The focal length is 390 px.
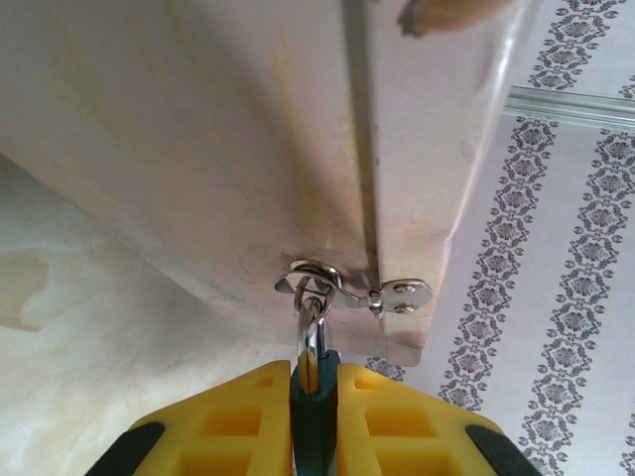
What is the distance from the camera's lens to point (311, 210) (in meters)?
0.07

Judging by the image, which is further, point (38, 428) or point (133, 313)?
point (133, 313)

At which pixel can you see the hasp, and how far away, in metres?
[332, 285], 0.091 metres

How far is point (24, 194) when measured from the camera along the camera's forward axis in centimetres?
11.7

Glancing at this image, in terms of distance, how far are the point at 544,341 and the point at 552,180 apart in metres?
0.28

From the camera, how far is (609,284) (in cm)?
62.6

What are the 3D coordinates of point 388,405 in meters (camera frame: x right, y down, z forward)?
(0.014, 0.030, 0.071)

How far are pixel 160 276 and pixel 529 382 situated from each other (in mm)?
659

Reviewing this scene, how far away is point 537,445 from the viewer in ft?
2.02

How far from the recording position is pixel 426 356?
0.69m

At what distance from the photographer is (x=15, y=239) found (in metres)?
0.12

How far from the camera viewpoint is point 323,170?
6.3 cm

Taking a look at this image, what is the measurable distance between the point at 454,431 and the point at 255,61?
2.45 inches

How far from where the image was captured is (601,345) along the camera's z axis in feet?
2.02

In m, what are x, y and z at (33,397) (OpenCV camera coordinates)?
(-0.100, 0.056, 0.138)

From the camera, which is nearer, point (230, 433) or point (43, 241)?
point (230, 433)

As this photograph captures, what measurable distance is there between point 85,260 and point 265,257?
8.5cm

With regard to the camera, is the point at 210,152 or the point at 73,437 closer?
the point at 210,152
